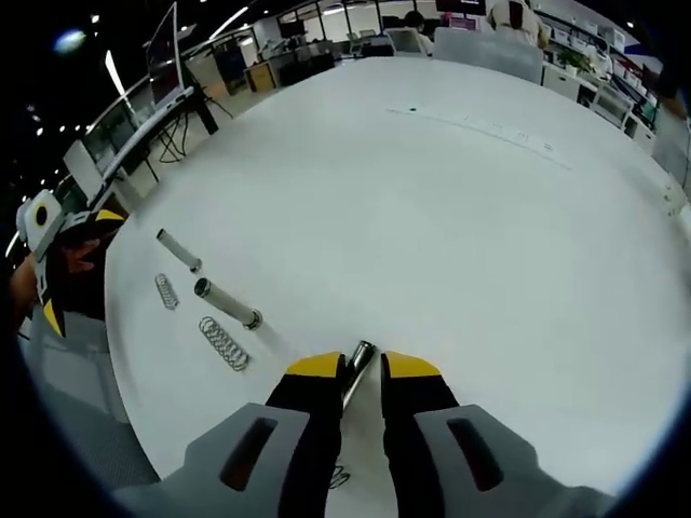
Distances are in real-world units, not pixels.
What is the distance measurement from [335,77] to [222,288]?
724mm

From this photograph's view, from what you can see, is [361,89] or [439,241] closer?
[439,241]

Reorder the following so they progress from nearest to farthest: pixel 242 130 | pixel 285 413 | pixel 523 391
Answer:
pixel 285 413 → pixel 523 391 → pixel 242 130

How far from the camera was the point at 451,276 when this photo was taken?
15.2 cm

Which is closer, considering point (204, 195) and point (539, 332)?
point (539, 332)

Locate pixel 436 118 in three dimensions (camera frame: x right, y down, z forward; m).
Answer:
(0.127, -0.212, 0.294)

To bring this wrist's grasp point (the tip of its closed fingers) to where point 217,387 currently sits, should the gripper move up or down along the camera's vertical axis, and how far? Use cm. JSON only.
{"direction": "down", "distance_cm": 4.1}

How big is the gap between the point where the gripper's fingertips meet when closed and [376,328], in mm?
24

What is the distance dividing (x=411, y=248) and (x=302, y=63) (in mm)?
5068

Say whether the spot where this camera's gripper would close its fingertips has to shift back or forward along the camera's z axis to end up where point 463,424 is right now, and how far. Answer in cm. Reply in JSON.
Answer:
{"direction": "back", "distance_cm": 7.5}

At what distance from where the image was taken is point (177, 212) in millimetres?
281

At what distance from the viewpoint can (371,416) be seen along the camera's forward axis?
0.363ft

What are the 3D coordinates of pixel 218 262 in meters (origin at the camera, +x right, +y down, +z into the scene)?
(-0.135, 0.008, 0.199)

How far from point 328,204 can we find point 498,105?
16.65 inches

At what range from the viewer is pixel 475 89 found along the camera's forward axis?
388 mm

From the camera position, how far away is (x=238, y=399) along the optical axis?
12.4cm

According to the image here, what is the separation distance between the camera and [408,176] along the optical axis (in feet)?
0.719

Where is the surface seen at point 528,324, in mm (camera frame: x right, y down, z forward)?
(121, 49, 120)

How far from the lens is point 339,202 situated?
0.701 ft

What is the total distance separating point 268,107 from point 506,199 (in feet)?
1.946

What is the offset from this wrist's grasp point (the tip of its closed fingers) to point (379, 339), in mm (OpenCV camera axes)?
(12, -8, 12)

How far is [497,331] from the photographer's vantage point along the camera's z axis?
124 millimetres

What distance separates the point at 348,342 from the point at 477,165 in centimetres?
22.4

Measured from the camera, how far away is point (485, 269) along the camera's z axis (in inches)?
5.90

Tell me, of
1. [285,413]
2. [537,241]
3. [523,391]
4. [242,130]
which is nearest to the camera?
[285,413]

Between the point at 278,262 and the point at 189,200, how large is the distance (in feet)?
0.805

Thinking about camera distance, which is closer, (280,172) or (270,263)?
(270,263)
